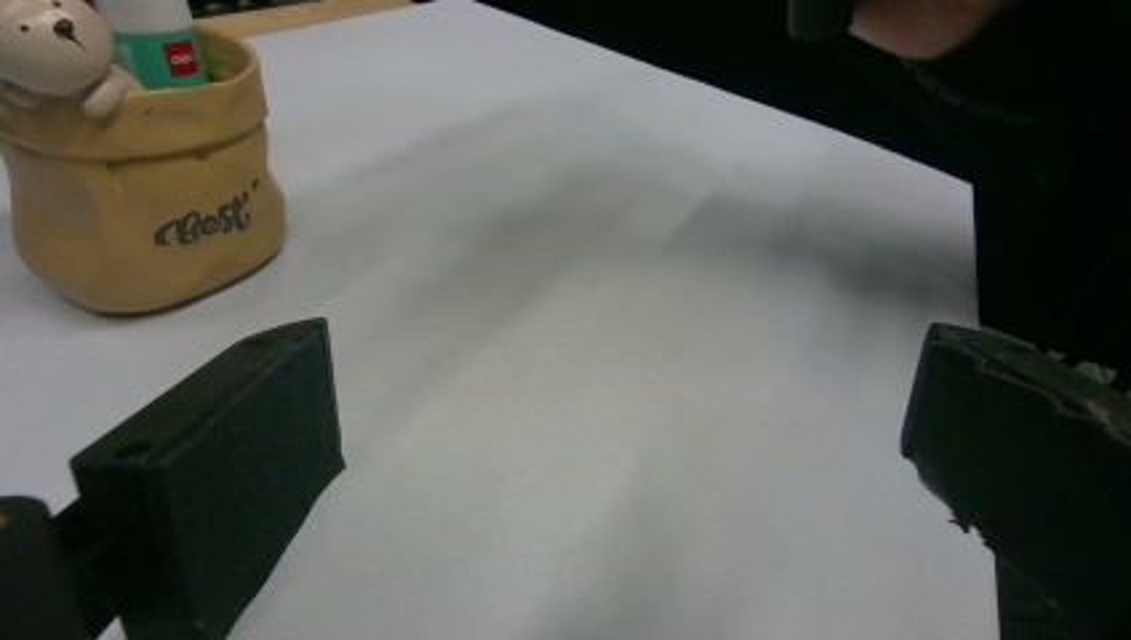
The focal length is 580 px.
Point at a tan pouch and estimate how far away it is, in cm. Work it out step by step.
Location: (148, 196)
Opposite edges: (120, 112), (195, 297)
Apparent span = sqrt((195 - 120)^2 + (297 - 112)^2) = 200 px
Actual span: about 6.7 cm
Depth = focal length * actual span / apparent span = 580 * 6.7 / 200 = 19.4 cm
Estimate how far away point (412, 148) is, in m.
0.332
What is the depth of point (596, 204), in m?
0.321
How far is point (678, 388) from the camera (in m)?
0.227
